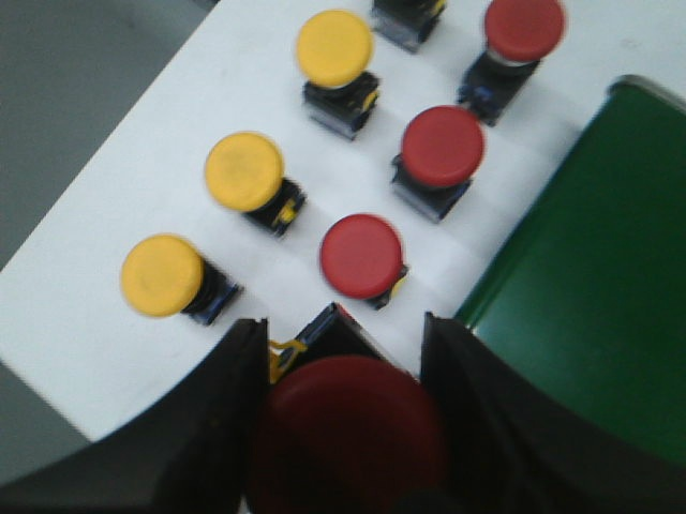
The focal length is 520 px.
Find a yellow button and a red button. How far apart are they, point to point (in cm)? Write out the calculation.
Yellow button: at (334, 47), depth ≈ 25.2 cm
Red button: at (360, 252), depth ≈ 23.4 cm
Gap in the image plane ≈ 9.8 cm
Depth gap = 25.2 − 23.4 = 1.8 cm
Total distance = √(gap in the image plane² + depth gap²) = √(9.8² + 1.8²) = 10.0 cm
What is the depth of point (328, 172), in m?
0.32
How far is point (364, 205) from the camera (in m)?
0.32
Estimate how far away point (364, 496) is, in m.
0.10
